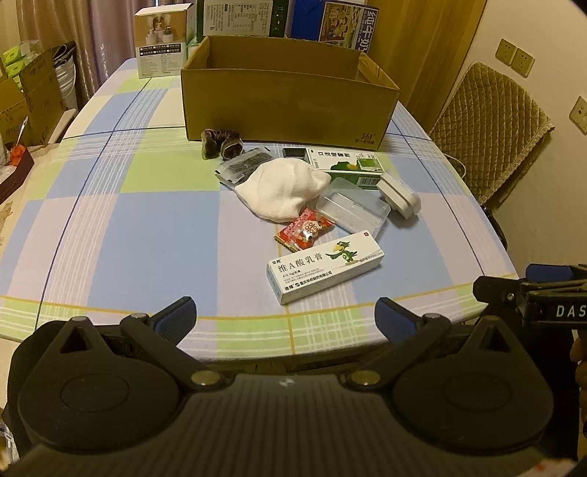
### Roughly where is the red snack packet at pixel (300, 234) relative to the camera, in cm? Use x forward, y left, z up for the axes and give x, y, z.
(31.4, -1.6, -0.1)

